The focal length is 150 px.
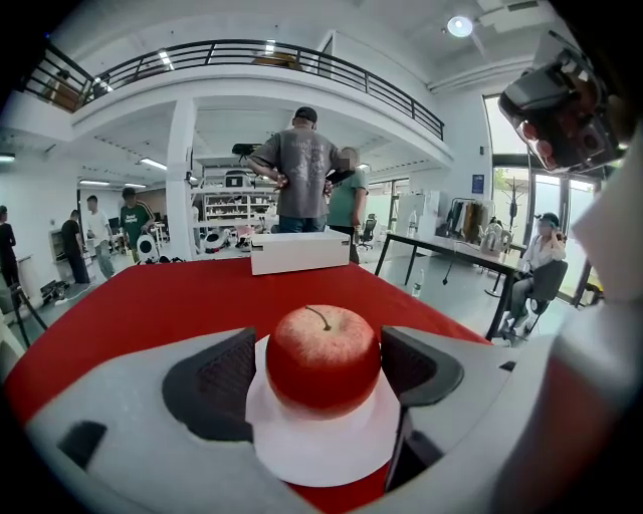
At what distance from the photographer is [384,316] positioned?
0.215m

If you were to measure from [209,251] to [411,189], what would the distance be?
5.389 meters

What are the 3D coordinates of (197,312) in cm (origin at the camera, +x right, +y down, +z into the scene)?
(-19.6, 9.2, 19.1)

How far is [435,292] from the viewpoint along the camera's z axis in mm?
1863

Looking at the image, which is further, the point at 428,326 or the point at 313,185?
the point at 313,185

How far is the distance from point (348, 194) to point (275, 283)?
1.439 meters

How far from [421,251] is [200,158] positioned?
16.988 feet

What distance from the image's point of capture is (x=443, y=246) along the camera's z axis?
87.6cm

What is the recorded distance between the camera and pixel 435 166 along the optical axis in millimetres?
3103

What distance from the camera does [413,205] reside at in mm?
3810

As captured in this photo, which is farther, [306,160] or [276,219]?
[276,219]

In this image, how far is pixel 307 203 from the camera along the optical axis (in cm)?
100.4

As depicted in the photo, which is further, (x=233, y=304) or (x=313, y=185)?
(x=313, y=185)

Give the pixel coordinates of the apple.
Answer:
(322,358)

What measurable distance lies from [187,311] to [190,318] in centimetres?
2.2

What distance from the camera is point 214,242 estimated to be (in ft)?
5.984

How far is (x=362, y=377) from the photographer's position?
6.3cm

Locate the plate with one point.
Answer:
[322,456]

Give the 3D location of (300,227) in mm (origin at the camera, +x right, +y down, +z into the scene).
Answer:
(-155, -202, 1098)
